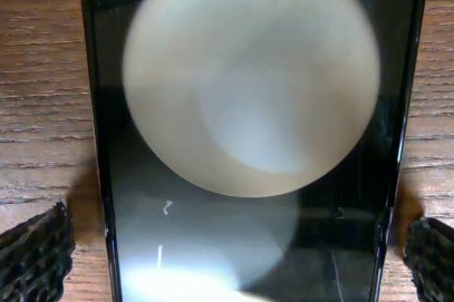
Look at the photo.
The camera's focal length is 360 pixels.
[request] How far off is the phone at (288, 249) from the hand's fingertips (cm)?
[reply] roughly 1.3 cm
